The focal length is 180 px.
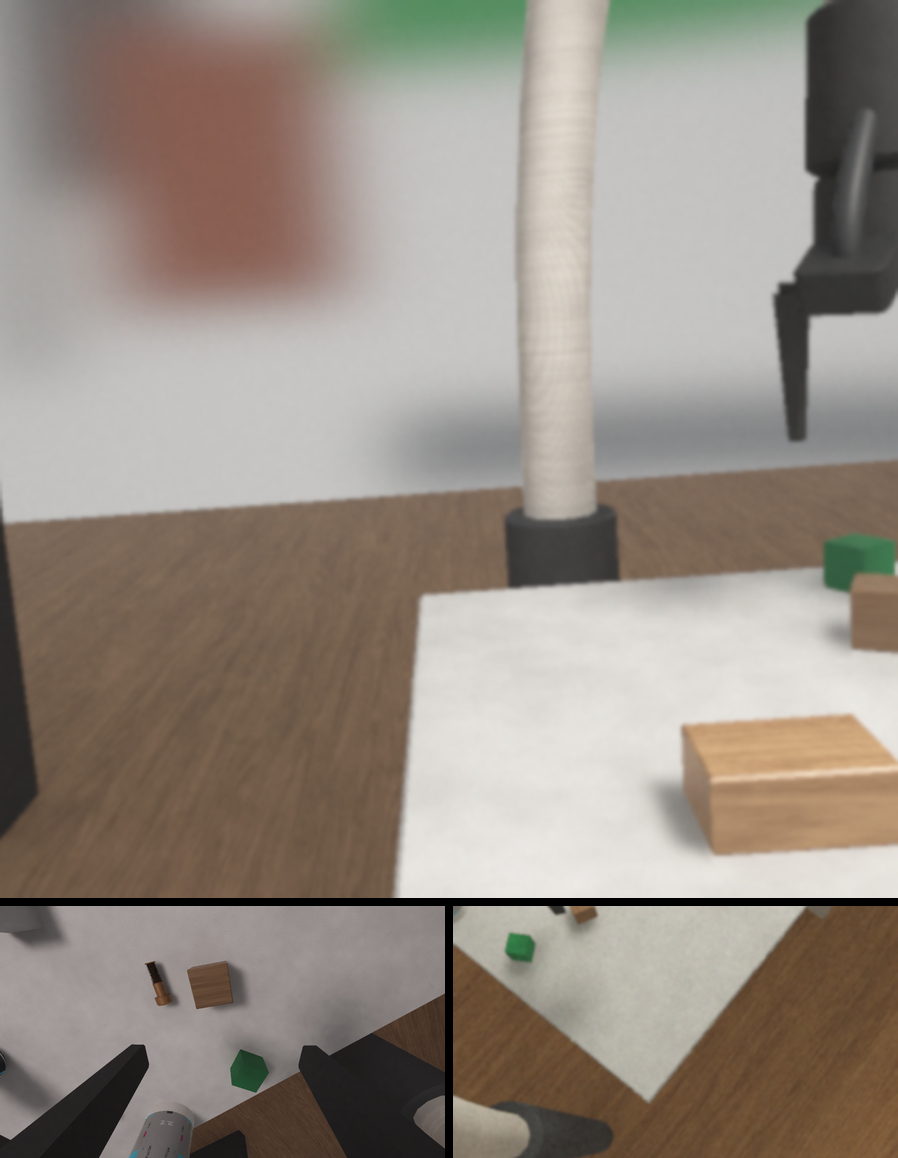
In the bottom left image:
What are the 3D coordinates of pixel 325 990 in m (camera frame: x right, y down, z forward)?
(0.103, -0.042, 0.175)

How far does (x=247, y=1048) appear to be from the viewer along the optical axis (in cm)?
20.2

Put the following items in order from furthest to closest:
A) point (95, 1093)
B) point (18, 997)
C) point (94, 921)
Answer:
1. point (18, 997)
2. point (94, 921)
3. point (95, 1093)

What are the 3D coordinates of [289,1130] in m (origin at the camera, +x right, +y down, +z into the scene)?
(0.503, 0.739, 1.317)

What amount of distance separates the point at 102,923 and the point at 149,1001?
7.4 centimetres

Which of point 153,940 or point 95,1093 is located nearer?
point 95,1093

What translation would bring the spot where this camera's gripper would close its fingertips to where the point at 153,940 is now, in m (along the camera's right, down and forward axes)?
(-0.061, -0.093, 0.066)

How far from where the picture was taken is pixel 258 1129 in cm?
130.4

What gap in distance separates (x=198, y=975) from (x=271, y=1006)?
8.5cm

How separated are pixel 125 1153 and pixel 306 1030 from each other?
0.327m

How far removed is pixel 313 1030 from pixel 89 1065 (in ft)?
0.859

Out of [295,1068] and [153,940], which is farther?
[295,1068]

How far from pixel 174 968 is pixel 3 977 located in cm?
16.1

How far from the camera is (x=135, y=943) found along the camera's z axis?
6.10 inches

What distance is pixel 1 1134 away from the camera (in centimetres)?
25.6

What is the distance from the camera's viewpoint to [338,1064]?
69 millimetres

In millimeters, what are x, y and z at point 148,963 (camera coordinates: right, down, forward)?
(-63, -59, 152)

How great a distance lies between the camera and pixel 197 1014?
184 mm

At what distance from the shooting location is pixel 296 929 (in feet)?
0.501

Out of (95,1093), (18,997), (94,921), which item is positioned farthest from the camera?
(18,997)

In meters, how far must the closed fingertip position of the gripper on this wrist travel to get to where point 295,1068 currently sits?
0.158

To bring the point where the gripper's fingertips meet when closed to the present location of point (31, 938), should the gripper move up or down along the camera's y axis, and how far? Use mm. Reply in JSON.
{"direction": "up", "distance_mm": 92}

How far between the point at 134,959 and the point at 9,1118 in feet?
0.971

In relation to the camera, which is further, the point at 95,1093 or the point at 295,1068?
the point at 295,1068

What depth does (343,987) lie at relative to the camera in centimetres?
17.5

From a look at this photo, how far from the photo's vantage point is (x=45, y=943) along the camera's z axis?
15.4 cm

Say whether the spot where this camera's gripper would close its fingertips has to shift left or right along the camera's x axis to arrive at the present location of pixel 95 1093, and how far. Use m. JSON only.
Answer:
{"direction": "left", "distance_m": 0.040}
